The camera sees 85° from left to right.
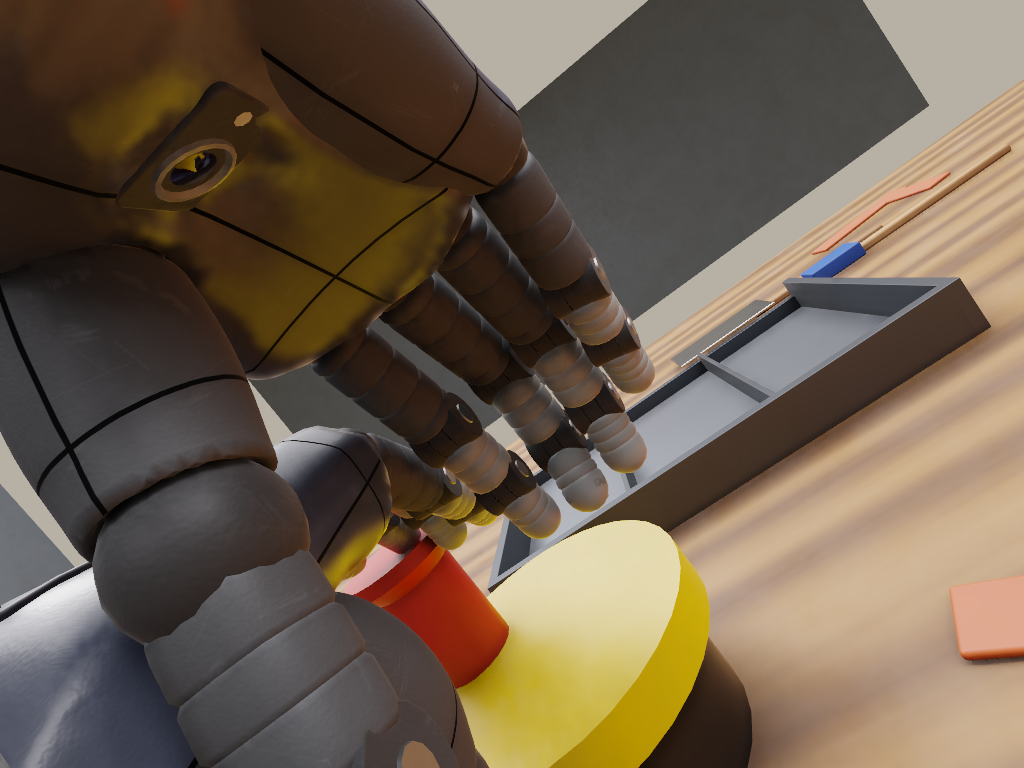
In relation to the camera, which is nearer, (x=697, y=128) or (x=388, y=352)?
(x=388, y=352)

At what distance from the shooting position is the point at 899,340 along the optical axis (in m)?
0.323

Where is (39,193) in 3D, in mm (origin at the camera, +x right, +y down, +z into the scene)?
(-50, -20, 59)

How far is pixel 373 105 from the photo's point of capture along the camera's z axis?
7.6 centimetres

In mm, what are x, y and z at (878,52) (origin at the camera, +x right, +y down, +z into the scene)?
(4282, -3873, 6511)

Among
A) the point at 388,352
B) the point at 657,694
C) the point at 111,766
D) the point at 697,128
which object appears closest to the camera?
the point at 111,766

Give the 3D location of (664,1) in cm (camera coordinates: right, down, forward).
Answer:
(180.7, -453.2, 660.3)

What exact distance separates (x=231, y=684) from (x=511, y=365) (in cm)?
11.4

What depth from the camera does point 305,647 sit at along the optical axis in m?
0.059

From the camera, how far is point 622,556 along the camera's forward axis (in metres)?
0.230

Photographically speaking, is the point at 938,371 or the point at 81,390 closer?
the point at 81,390

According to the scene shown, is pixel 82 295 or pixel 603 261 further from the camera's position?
pixel 603 261

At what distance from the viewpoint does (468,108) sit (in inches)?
3.49

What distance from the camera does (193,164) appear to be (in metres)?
0.071

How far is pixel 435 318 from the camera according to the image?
139 mm

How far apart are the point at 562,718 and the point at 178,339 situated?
0.518 feet

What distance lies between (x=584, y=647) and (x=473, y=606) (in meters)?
0.055

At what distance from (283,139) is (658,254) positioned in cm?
749.7

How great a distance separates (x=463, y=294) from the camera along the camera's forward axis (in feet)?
0.451

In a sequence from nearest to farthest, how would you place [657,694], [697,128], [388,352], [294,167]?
[294,167]
[388,352]
[657,694]
[697,128]

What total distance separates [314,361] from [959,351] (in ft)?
1.162

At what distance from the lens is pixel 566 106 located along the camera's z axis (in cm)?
690.9

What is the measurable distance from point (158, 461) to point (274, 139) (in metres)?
0.046
